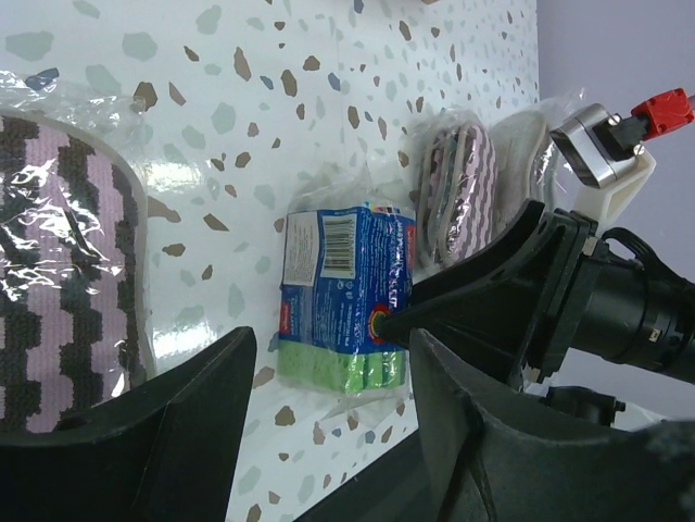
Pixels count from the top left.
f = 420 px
the depth at the spot at (x=382, y=446)?
[a] 23.5 inches [b] 15.5 inches
=> b
the depth at the spot at (x=283, y=288)?
[a] 11.9 inches [b] 22.6 inches
=> a
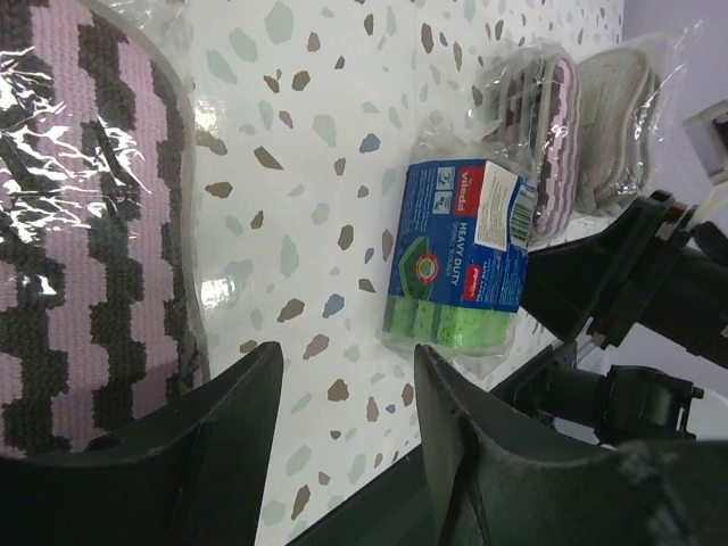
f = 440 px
the depth at the spot at (x=330, y=185)?
[a] 10.1 inches [b] 37.1 inches [c] 71.2 inches [d] 19.3 inches
=> a
the depth at the spot at (x=48, y=21)?
[a] 3.0 inches [b] 4.3 inches [c] 6.0 inches [d] 8.4 inches
=> b
